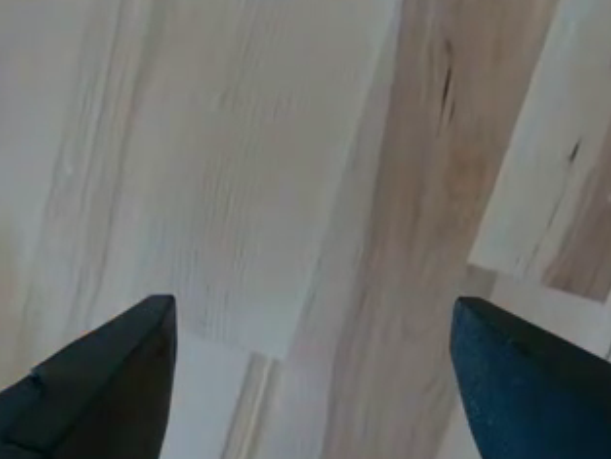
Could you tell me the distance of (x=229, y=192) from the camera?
196 millimetres

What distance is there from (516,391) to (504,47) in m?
0.13

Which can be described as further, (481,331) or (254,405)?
(254,405)

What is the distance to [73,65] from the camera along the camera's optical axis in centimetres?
18.9

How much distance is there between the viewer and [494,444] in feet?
0.31

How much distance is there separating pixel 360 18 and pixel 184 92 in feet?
0.19

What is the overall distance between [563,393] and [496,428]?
0.062 feet

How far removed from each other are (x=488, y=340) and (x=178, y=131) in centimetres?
12.7

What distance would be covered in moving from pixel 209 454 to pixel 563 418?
159 mm

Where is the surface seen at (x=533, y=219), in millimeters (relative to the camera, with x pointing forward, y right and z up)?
(195, 69, 3)

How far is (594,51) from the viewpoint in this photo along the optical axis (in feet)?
0.61

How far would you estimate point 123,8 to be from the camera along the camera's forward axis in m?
0.18

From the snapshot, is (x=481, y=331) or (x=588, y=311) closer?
(x=481, y=331)

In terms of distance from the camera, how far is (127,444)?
0.250 ft

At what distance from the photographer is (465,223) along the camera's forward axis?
196 millimetres

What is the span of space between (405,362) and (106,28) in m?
0.14

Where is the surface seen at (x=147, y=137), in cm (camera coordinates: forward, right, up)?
(19.3, -4.9, 2.8)

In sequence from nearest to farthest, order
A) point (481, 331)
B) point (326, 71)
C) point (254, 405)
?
point (481, 331)
point (326, 71)
point (254, 405)

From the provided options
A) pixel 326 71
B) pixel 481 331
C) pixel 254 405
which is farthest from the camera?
pixel 254 405

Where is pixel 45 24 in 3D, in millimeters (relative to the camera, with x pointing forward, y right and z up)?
(186, -79, 62)

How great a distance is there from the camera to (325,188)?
19.5 centimetres

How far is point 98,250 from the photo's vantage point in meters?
0.20

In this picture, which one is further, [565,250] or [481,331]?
[565,250]
